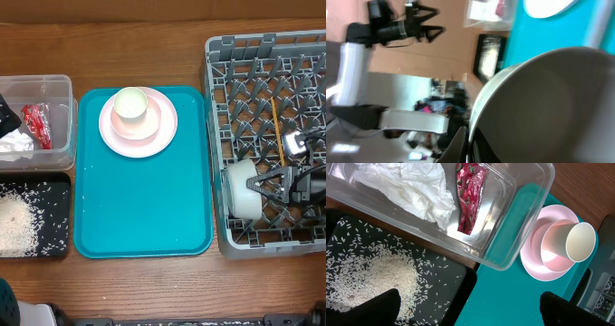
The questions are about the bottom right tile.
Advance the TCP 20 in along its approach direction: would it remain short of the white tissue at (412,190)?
no
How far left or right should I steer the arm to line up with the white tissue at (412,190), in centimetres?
9.6 cm left
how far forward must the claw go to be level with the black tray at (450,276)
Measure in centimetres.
18.1 cm
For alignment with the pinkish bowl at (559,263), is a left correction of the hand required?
no
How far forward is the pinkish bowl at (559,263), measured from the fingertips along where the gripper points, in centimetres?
24.8 cm
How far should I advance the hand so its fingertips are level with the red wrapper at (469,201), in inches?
7.7 in
